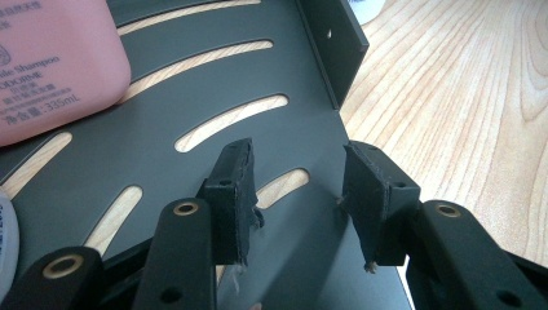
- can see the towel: No
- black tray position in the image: column 160, row 110
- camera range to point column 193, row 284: 2 inches
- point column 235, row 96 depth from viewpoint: 5 inches
